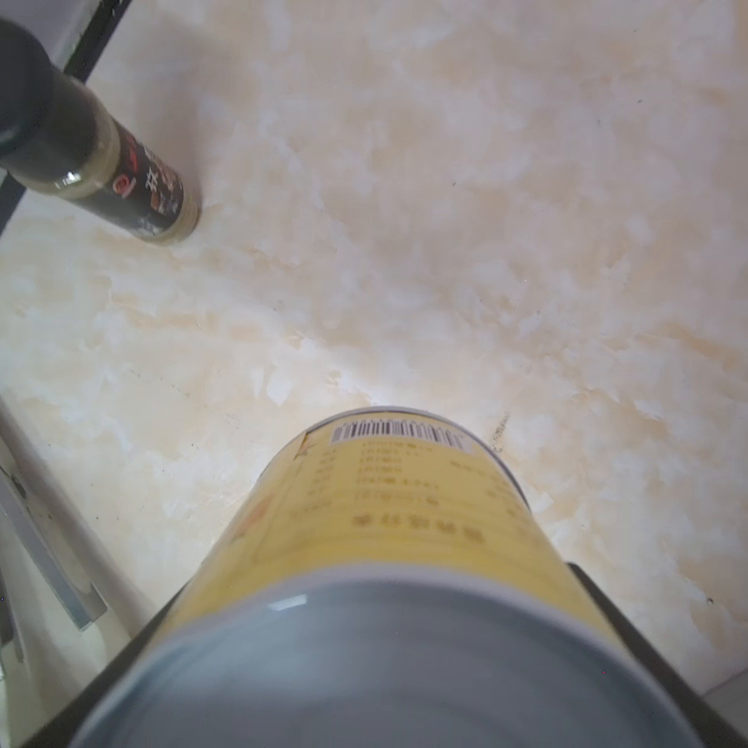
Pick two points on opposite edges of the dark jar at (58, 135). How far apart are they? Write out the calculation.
Physical size ≈ 3.9 cm
Edges: (31, 190), (84, 85)
Apparent size = √((84 - 31)² + (190 - 85)²) = 118 px
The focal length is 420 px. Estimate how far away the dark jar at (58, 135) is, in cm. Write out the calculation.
Distance from the camera = focal length · physical size / apparent size = 420 · 3.9 / 118 = 13.9 cm
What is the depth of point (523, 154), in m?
0.235
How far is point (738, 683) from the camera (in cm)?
22.5
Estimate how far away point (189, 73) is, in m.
0.233
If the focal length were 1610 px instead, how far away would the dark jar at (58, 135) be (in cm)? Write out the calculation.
Distance from the camera = focal length · physical size / apparent size = 1610 · 3.9 / 118 = 53.2 cm
